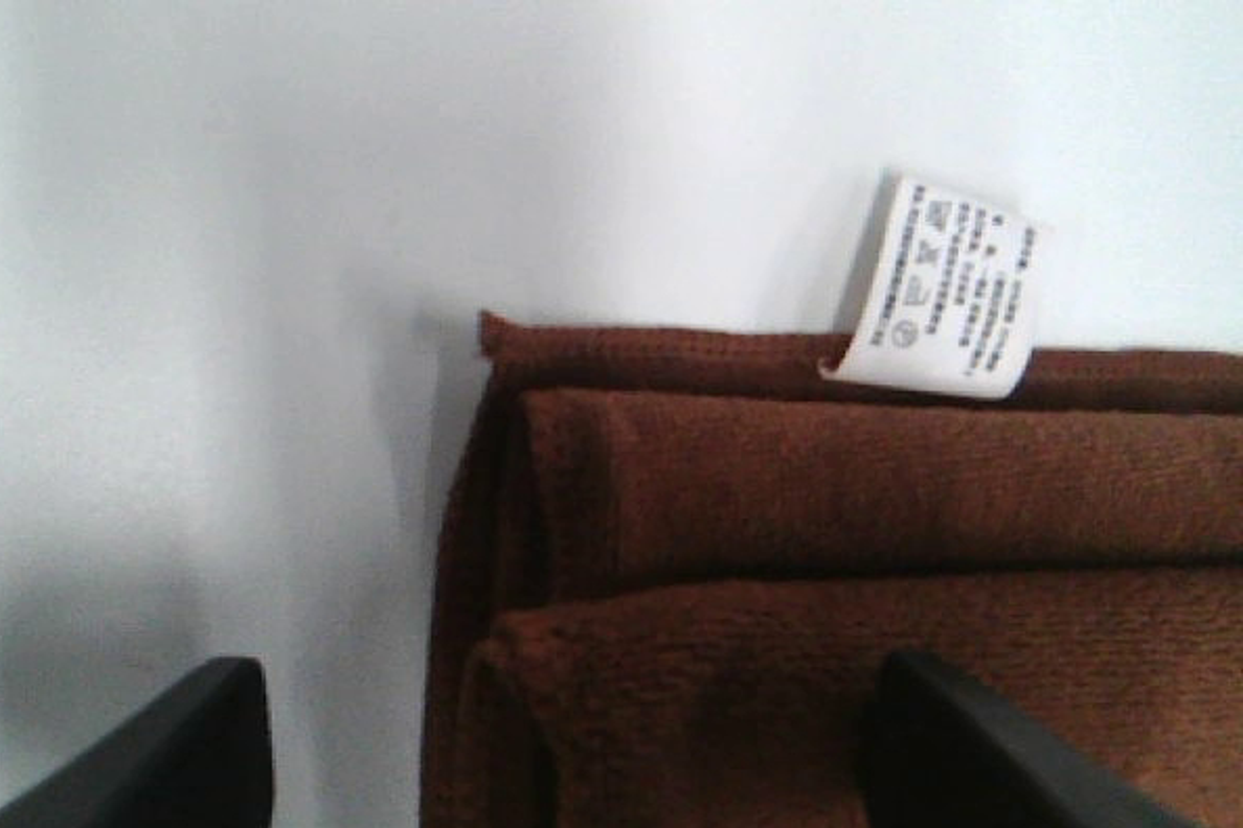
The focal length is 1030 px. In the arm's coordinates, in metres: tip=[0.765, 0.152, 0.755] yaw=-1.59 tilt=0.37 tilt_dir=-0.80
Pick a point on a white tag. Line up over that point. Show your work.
White tag: pixel (934, 285)
Spot straight below the gripper: (569, 727)
Offset right in the picture ~ 0.059 m
Offset up in the picture ~ 0.054 m
Picture right, in the arm's axes = (cos(yaw), sin(yaw)) = (cos(-1.59), sin(-1.59)) = (-0.019, -1.000)
Picture up, in the arm's axes = (-sin(yaw), cos(yaw)) = (1.000, -0.019)
Move = offset right * picture right + offset up * picture up = 0.059 * (-0.019, -1.000) + 0.054 * (1.000, -0.019) = (0.053, -0.060) m
Goal = tip + move = (0.765, 0.152) + (0.053, -0.060) = (0.818, 0.092) m
Distance to move = sqrt(0.053**2 + (-0.060)**2) = 0.080 m
Lined up already (within 0.02 m)? 0.080 >= 0.02, so no
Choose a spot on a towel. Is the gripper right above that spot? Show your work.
Towel: pixel (827, 691)
Spot straight below the gripper: (569, 727)
Offset right in the picture ~ 0.028 m
Offset up in the picture ~ 0.006 m
Picture right, in the arm's axes = (cos(yaw), sin(yaw)) = (cos(-1.59), sin(-1.59)) = (-0.019, -1.000)
Picture up, in the arm's axes = (-sin(yaw), cos(yaw)) = (1.000, -0.019)
Move = offset right * picture right + offset up * picture up = 0.028 * (-0.019, -1.000) + 0.006 * (1.000, -0.019) = (0.005, -0.028) m
Goal = tip + move = (0.765, 0.152) + (0.005, -0.028) = (0.770, 0.124) m
Distance to move = sqrt(0.005**2 + (-0.028)**2) = 0.028 m
Lined up (within 0.02 m)? 0.028 >= 0.02, so no
